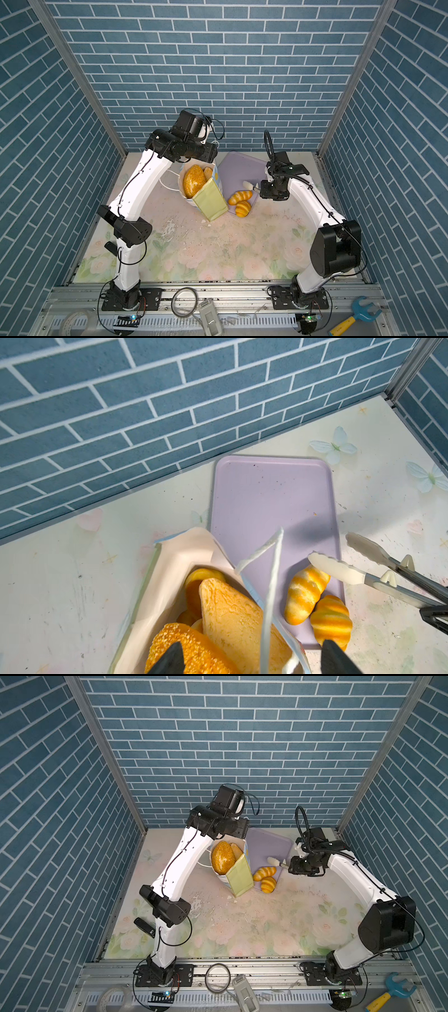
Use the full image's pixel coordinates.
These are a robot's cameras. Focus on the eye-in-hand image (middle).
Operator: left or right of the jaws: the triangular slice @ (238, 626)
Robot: Left
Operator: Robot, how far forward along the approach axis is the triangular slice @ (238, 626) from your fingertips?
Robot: Roughly 93 mm
